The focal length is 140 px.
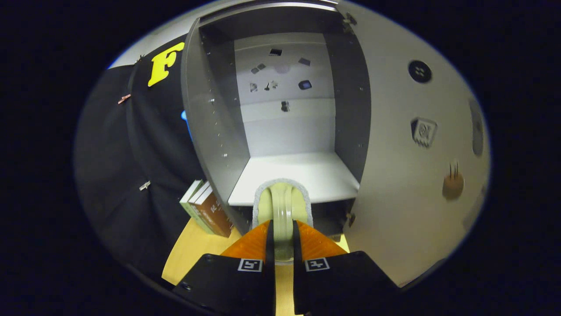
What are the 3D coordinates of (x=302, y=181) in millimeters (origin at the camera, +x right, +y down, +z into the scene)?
(53, 60, 409)

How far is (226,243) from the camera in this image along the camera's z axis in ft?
1.68

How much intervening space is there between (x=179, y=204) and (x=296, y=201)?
1.09 meters

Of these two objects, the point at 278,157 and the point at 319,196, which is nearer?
the point at 319,196

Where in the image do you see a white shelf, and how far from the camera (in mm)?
(302, 175), 439 mm

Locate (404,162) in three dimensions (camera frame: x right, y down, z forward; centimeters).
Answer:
(18.8, -0.2, 16.7)

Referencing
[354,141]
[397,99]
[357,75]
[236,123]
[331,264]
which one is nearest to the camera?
[331,264]

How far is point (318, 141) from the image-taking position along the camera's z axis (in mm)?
555

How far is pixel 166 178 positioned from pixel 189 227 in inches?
16.22

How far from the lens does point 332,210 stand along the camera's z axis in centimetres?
51.3

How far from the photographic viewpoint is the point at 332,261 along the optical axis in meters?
0.06

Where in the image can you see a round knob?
(419,71)

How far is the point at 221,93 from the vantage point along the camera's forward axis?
0.33 meters

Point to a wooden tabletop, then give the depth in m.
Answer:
(193, 254), 0.424 m

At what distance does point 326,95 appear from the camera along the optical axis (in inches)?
17.82

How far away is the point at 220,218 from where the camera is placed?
1.688ft

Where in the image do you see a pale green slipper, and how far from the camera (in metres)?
(282, 203), 0.153 metres

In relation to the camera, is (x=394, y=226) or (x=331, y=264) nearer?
(x=331, y=264)

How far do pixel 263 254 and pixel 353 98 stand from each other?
1.357 feet

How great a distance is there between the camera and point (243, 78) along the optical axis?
420mm

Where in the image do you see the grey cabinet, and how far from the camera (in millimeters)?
(214, 132), 310 millimeters

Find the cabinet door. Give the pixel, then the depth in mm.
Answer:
[402,175], 171 mm

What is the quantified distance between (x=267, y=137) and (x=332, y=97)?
30.7 centimetres
